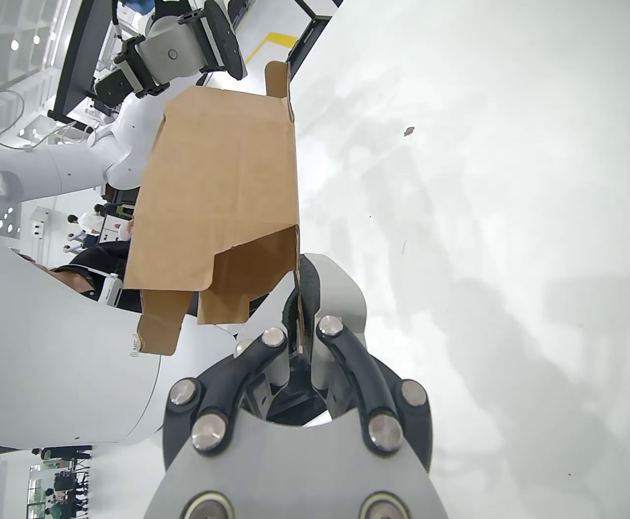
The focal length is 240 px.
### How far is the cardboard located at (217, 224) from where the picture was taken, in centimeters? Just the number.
11

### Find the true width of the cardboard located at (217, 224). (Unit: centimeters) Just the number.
7

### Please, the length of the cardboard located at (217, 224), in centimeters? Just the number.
16

